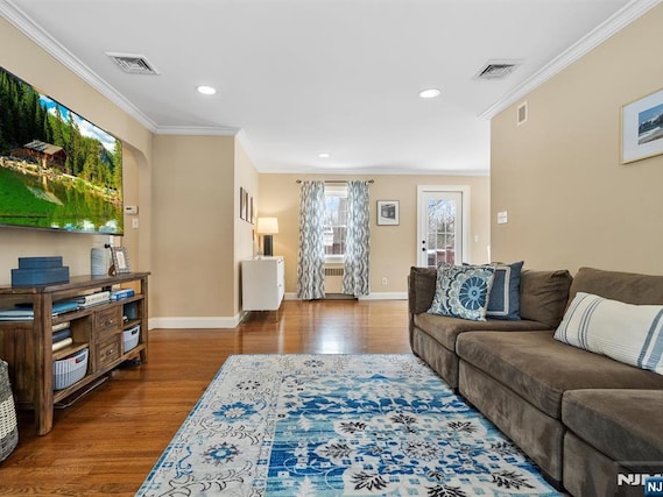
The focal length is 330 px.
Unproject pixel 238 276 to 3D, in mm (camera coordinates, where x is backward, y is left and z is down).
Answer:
(-4304, 1231, 369)

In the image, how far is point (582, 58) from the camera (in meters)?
2.50

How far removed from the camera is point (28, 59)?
2.12m

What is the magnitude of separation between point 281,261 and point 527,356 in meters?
3.96

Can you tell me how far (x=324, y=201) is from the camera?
6399mm

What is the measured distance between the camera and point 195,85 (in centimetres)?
291

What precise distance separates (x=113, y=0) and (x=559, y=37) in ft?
9.50

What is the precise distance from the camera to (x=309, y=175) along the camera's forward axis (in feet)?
21.0

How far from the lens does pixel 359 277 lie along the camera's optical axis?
6.35 m

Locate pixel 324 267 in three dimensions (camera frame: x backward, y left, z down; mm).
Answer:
(-6407, 148, 363)

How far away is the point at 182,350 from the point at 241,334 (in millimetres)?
744

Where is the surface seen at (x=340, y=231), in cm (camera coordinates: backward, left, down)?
(-660, -17, -34)

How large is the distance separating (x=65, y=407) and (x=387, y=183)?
5.78 metres

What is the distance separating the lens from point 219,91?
303 cm

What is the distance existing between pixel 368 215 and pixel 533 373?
4990mm

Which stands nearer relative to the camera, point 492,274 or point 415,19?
point 415,19

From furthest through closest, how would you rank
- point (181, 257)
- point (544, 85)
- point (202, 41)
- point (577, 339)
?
point (181, 257) → point (544, 85) → point (202, 41) → point (577, 339)

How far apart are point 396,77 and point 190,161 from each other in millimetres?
2631

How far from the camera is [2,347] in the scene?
170 centimetres

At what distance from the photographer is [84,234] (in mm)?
2710

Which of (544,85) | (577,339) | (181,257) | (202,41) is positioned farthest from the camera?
(181,257)

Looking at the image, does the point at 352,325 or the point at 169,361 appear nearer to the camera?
the point at 169,361
